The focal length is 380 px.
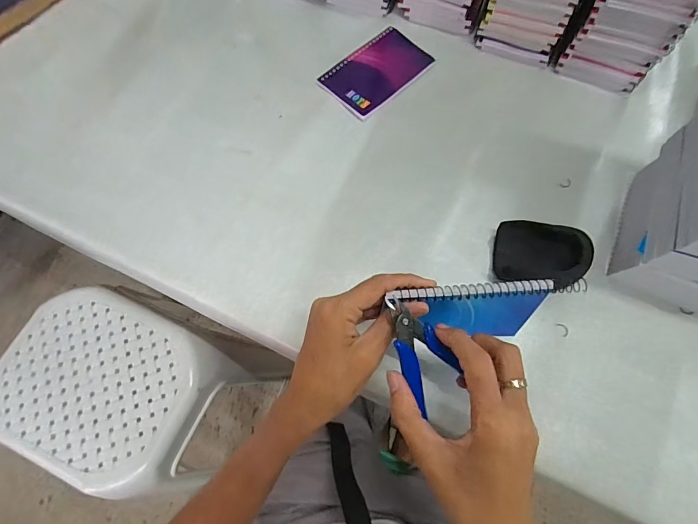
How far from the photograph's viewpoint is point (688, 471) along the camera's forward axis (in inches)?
12.37

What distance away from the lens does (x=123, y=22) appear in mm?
534

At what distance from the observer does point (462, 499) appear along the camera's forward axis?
24.0 cm

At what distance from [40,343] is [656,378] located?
822 millimetres

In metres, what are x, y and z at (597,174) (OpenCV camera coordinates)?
(0.276, -0.097, 0.418)

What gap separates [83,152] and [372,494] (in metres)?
0.522

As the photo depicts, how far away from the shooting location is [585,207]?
15.81 inches

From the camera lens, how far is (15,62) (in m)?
0.513

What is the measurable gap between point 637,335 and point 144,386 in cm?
64.9

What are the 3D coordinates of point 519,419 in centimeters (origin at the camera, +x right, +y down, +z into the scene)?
(10.8, 10.0, 23.8)

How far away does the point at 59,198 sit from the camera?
41.4cm

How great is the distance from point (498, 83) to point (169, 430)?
677 millimetres

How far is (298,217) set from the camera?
401 millimetres

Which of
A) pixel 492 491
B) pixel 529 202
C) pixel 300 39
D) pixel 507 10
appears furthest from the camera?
pixel 300 39

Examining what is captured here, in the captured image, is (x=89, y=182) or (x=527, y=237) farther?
(x=89, y=182)

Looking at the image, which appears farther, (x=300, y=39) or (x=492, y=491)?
(x=300, y=39)

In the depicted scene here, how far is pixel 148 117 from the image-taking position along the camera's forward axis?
18.20 inches

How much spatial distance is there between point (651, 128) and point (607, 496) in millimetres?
399

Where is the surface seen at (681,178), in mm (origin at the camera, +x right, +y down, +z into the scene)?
(280, -70, 318)

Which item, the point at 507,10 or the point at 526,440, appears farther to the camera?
the point at 507,10

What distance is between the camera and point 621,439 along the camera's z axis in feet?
1.051

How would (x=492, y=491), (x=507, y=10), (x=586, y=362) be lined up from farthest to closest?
(x=507, y=10), (x=586, y=362), (x=492, y=491)

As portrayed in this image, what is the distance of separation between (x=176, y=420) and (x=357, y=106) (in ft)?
1.720
